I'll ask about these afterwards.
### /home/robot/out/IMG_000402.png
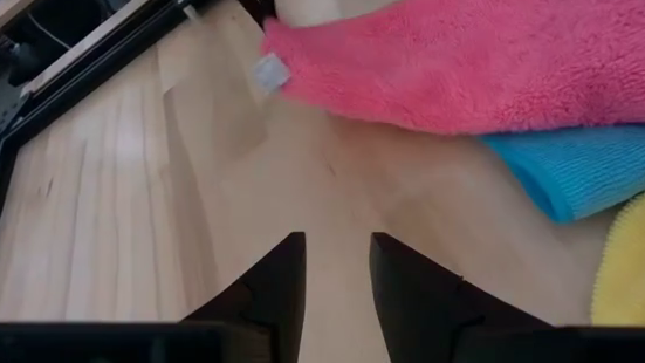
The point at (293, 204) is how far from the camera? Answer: About 9.6 in
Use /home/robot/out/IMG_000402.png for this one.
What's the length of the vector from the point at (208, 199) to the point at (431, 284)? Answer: About 9.2 in
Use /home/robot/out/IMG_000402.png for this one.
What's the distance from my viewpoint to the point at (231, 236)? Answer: About 9.9 in
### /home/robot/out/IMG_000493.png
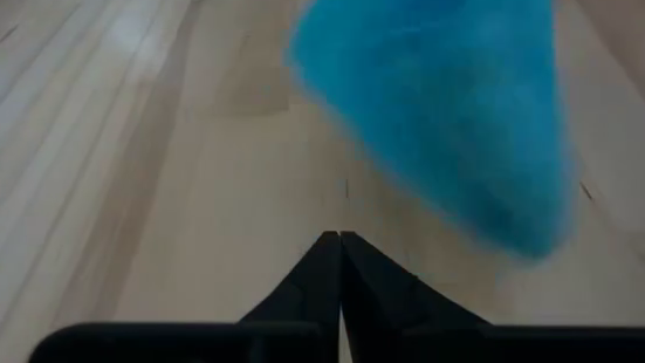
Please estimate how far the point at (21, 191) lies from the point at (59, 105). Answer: About 2.9 in
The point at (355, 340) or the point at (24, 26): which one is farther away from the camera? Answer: The point at (24, 26)
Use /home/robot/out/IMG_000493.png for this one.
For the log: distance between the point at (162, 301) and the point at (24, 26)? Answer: About 12.8 in
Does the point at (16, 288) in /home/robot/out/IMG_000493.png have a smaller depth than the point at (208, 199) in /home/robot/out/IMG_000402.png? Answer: Yes
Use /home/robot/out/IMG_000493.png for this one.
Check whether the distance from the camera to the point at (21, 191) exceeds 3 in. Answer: Yes
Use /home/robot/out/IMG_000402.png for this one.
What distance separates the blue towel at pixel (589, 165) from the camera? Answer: About 6.0 in
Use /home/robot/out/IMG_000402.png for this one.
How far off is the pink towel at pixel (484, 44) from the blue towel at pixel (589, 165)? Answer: About 3.5 in
